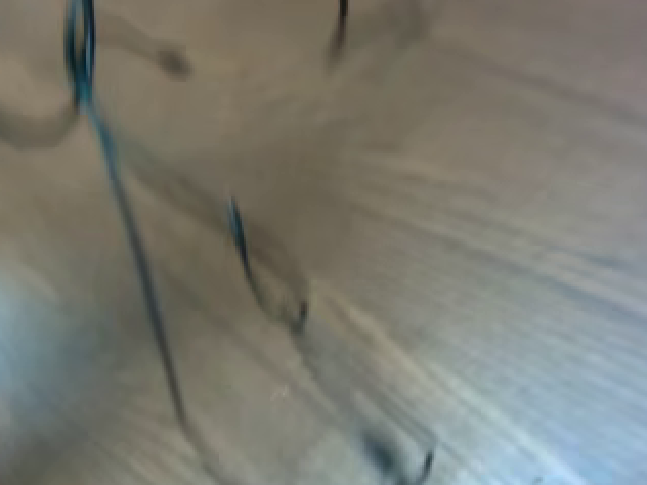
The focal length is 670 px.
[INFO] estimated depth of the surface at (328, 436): 0.48 metres
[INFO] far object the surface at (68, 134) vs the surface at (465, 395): the surface at (68, 134)
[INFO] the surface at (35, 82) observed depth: 0.76 metres
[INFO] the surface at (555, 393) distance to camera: 0.44 metres
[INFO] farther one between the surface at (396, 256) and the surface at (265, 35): the surface at (265, 35)
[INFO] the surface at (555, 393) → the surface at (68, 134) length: 0.55 metres
